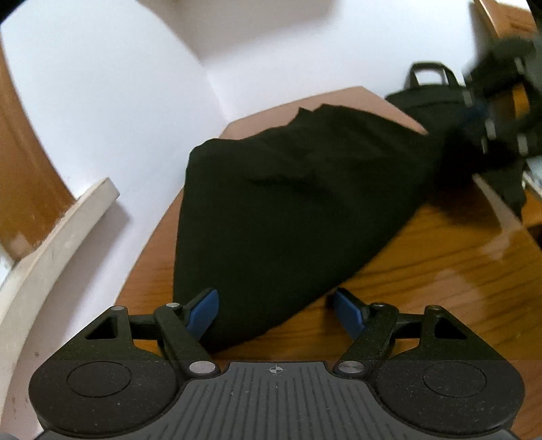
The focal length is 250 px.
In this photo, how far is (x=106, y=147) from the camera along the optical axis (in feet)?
0.814

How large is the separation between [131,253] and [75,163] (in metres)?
0.120

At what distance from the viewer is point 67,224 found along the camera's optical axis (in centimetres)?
16.2

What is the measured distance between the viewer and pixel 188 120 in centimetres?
46.5

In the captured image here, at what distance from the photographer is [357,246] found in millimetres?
177

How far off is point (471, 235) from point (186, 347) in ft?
0.644

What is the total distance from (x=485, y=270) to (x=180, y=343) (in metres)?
0.181

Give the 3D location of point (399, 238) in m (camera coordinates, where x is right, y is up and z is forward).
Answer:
(0.095, -0.012, 0.178)

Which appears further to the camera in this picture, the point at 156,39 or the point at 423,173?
the point at 156,39

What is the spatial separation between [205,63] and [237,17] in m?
0.155

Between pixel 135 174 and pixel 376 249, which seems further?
pixel 135 174

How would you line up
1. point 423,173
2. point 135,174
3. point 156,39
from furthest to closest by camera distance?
point 156,39 > point 135,174 > point 423,173

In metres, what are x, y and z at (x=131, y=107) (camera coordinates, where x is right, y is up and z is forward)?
(-0.213, 0.171, 0.304)

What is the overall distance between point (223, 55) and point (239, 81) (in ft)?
0.292

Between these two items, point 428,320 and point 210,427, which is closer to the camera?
point 210,427

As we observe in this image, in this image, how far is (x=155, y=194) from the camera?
0.327 metres

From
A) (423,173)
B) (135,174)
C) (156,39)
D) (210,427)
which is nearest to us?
(210,427)

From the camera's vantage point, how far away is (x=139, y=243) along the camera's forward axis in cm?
27.1

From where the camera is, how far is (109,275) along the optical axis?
21.3 cm

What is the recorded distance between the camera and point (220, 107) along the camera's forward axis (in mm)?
649

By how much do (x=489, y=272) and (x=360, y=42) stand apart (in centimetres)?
67.6

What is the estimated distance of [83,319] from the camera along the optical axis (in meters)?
0.164

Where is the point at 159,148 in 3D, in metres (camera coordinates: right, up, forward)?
(-0.181, 0.116, 0.357)
